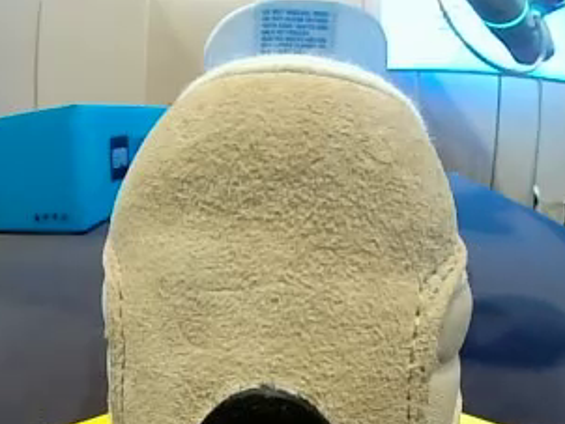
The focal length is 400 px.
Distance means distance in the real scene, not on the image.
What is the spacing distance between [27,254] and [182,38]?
100.70 inches

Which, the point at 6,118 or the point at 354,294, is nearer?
the point at 354,294

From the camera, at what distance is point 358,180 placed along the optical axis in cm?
6.3

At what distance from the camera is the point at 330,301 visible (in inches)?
2.36

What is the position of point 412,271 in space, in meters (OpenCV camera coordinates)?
(0.022, 0.010, 0.063)

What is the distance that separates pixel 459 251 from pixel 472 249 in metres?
0.348

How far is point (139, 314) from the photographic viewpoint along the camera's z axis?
0.063m

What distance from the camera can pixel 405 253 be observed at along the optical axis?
0.206 ft

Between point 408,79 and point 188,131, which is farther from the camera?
point 408,79

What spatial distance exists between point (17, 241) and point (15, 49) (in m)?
2.177

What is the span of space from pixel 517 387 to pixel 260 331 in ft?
0.554

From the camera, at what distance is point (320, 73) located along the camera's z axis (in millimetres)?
65

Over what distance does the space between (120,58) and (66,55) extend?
0.400m

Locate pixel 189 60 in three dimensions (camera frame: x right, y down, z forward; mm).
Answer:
(-627, -1047, 2527)

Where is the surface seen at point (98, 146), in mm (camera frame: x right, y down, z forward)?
(-211, -80, 419)

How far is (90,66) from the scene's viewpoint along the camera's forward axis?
2304 millimetres

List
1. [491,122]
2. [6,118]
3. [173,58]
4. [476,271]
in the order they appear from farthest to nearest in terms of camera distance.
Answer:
1. [173,58]
2. [491,122]
3. [6,118]
4. [476,271]

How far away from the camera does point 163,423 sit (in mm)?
57

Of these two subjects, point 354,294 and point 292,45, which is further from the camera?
point 292,45

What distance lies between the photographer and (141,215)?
0.066m

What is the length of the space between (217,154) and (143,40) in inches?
115.53

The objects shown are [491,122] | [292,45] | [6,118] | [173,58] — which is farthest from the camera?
[173,58]

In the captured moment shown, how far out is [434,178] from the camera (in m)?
0.067
